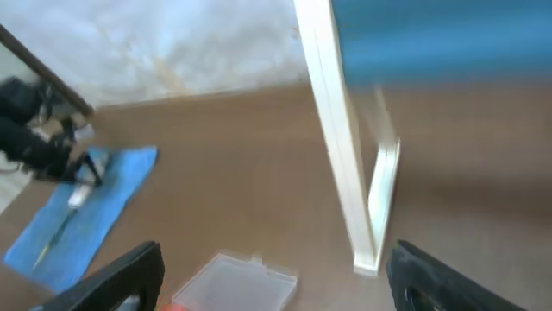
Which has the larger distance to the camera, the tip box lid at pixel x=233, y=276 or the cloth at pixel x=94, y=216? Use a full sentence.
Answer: Of the tip box lid at pixel x=233, y=276 and the cloth at pixel x=94, y=216, the camera is farther from the cloth.
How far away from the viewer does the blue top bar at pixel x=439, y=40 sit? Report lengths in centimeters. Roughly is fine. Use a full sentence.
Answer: From the viewpoint of this photo, the blue top bar at pixel x=439, y=40 is 14 cm away.
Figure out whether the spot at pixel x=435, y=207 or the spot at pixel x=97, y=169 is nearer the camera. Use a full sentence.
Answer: Looking at the spot at pixel x=97, y=169 and the spot at pixel x=435, y=207, the camera sits closer to the spot at pixel x=435, y=207.
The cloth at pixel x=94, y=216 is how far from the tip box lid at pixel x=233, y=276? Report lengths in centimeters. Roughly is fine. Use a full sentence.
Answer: The cloth at pixel x=94, y=216 lies at a distance from the tip box lid at pixel x=233, y=276 of about 38 cm.
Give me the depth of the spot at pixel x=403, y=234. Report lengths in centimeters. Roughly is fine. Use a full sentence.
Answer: Looking through the camera, the spot at pixel x=403, y=234 is about 31 cm away.
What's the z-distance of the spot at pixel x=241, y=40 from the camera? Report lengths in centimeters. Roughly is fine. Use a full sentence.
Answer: From the viewpoint of this photo, the spot at pixel x=241, y=40 is 54 cm away.
